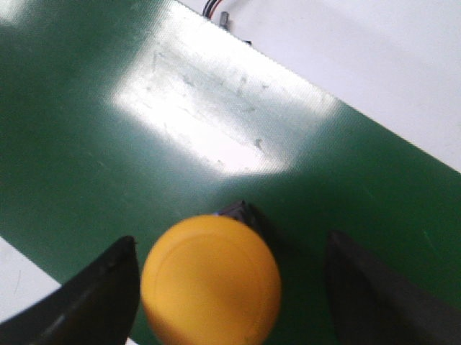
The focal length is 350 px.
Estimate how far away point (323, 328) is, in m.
0.163
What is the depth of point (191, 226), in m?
0.099
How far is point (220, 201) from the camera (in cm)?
17.3
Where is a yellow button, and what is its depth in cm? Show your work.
Position in the image: (210, 279)
Endpoints: (141, 280), (279, 280)
Size in pixels = 279 - 141 = 138 px
Real size: about 3.8 cm
Distance = focal length * real size / size in pixels = 350 * 3.8 / 138 = 9.6 cm
